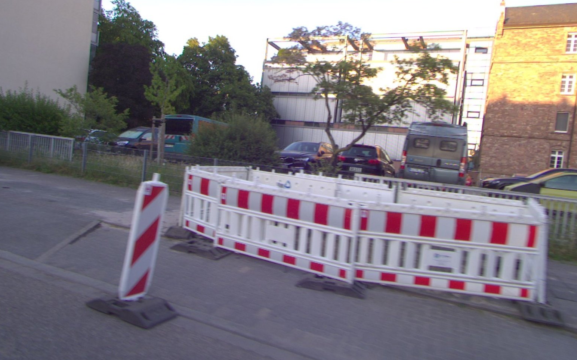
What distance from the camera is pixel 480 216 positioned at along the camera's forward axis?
640 cm

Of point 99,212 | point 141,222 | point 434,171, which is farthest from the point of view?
point 434,171

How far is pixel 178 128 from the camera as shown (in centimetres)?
1564

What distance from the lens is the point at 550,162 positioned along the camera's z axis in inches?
1493

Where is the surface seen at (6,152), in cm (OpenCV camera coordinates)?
(-1038, -97, 1366)

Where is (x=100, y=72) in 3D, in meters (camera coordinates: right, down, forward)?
(-19.24, -10.57, 37.93)

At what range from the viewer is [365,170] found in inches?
524

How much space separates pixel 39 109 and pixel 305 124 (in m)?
36.1

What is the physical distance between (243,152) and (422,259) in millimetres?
6295

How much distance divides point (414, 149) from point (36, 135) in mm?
14291

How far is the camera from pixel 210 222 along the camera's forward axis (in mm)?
7167

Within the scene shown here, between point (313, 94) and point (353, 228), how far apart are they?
5.24 m

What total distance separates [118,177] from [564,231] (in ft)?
40.0

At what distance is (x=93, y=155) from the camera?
13.3m

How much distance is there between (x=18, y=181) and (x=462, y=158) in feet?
43.4

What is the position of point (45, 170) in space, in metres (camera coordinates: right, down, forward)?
(-8.23, -0.32, 12.56)

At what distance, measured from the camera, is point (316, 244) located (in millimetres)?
7228

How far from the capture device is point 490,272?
19.5 ft

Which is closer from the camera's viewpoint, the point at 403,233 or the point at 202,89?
the point at 403,233

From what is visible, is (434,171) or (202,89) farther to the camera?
(202,89)

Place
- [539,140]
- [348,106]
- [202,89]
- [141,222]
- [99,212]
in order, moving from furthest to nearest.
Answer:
[202,89] → [539,140] → [348,106] → [99,212] → [141,222]

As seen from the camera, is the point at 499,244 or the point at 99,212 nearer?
the point at 499,244

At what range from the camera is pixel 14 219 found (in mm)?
6316
